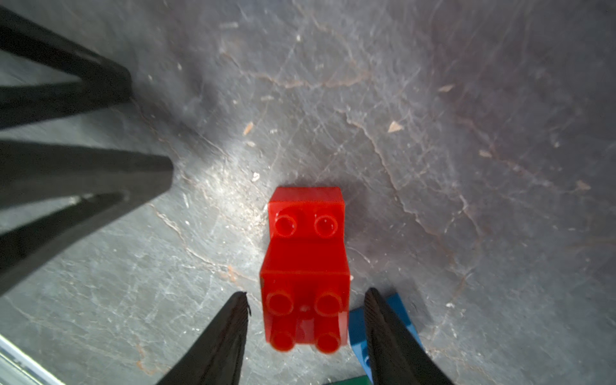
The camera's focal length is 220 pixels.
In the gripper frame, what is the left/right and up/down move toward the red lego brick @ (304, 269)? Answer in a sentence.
The offset is 0.0 centimetres right and 2.3 centimetres up.
